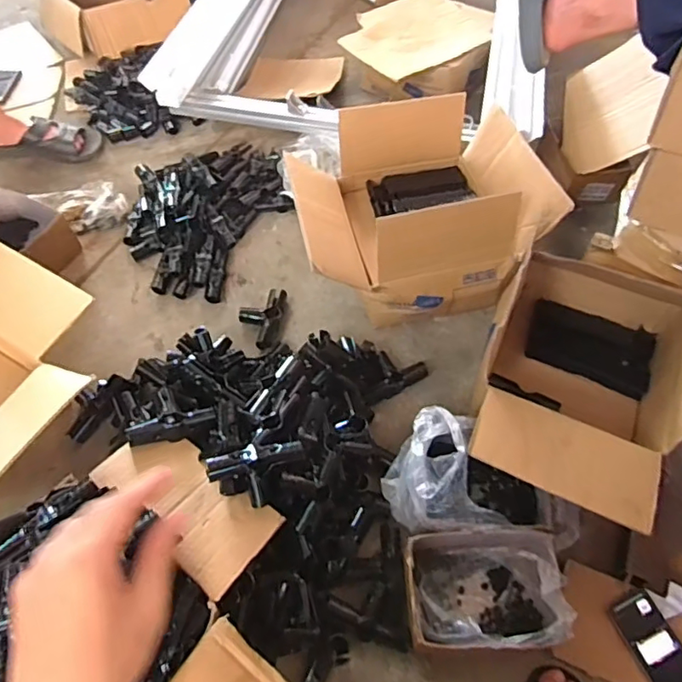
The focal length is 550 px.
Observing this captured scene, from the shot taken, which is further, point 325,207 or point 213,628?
point 325,207

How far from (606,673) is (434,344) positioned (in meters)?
0.586

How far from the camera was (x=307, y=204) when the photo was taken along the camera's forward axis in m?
1.018

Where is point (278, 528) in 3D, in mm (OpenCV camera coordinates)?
(-86, 257, 760)

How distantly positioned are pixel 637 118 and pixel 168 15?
132.3 centimetres

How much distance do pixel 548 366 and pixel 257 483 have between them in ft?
1.966

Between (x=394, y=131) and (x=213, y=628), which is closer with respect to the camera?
(x=213, y=628)

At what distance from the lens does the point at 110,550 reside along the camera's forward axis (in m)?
0.325

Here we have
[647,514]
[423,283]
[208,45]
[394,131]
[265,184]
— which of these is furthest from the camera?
[208,45]

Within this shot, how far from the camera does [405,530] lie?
2.801 ft

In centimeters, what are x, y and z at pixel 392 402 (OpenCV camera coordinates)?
(9.3, 11.2, 100.4)

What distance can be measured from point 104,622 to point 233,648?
0.433m

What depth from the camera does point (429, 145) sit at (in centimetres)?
117.7

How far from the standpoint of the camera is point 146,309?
113.4cm

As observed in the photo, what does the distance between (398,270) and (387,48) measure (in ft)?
2.800

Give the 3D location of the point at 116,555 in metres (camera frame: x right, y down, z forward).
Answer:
(-0.133, 0.127, 0.327)

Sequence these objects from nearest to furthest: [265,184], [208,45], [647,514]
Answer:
[647,514] → [265,184] → [208,45]

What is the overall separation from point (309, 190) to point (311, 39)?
100.0 cm

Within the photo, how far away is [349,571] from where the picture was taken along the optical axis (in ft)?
2.653

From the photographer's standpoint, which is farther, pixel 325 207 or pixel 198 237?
pixel 198 237

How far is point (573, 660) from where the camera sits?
78.1 cm

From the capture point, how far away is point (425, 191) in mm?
1206

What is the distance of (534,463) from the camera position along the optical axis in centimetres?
79.9
